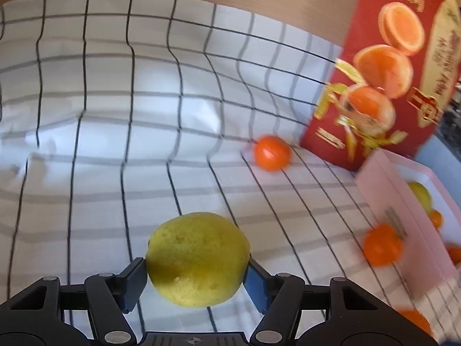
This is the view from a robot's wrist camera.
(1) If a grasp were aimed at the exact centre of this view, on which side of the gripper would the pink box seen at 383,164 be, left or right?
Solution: Right.
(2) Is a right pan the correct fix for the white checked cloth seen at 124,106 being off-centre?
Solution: No.
